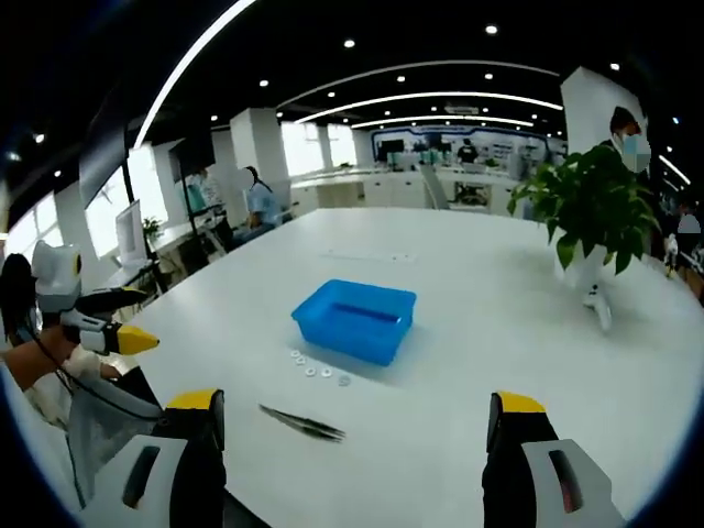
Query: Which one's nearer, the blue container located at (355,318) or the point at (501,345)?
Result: The point at (501,345) is closer.
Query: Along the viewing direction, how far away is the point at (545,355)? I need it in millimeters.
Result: Roughly 254 millimeters.
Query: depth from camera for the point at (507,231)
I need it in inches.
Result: Close to 27.8 inches.
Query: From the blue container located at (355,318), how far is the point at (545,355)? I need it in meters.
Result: Roughly 0.330 meters in a straight line.
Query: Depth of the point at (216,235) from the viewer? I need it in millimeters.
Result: About 2058 millimeters.
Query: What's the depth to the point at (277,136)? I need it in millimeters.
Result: Estimated at 3313 millimeters.
